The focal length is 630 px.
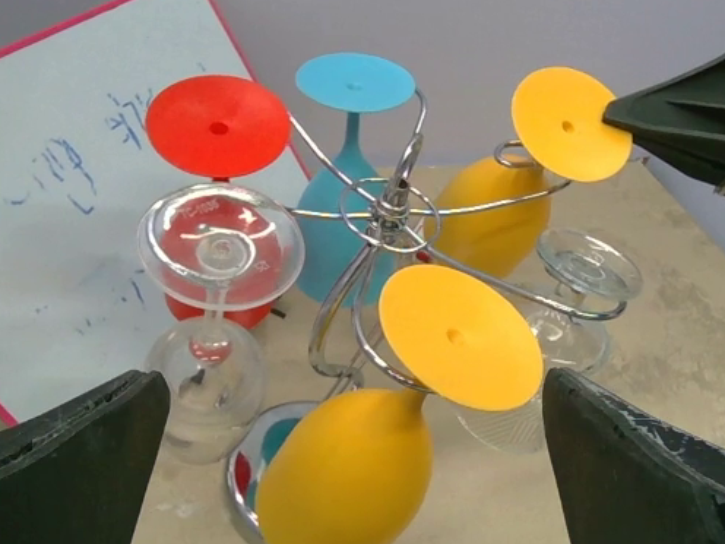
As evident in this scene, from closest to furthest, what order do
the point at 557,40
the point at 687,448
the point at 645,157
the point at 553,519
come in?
the point at 687,448 → the point at 553,519 → the point at 557,40 → the point at 645,157

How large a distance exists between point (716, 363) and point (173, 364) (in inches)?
27.19

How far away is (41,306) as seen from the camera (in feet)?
1.58

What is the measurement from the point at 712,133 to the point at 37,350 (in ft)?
1.57

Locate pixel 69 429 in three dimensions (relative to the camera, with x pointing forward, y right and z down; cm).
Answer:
(10.4, -4.8, 2.6)

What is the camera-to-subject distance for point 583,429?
0.12m

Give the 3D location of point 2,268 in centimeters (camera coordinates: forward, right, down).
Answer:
(46.1, -26.1, -0.3)

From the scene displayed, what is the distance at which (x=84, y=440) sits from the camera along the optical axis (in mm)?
108

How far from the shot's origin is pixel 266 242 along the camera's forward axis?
10.74 inches

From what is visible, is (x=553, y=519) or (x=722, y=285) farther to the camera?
(x=722, y=285)

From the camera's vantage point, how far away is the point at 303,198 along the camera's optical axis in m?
0.46

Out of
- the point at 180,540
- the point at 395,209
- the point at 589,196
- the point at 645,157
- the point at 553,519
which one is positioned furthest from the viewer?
the point at 645,157

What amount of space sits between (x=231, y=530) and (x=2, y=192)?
317 millimetres

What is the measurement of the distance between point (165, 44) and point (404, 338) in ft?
1.58

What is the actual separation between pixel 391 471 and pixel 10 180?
1.209 ft

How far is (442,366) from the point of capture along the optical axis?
241 millimetres

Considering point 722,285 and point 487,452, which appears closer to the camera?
point 487,452

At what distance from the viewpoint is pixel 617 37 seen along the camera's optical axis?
2.881ft

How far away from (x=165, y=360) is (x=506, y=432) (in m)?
0.40

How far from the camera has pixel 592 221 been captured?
92.2cm

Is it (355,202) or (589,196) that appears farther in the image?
(589,196)

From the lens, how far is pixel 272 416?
57.6 centimetres

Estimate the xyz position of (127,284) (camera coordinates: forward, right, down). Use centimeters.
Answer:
(54.3, -20.0, 1.1)
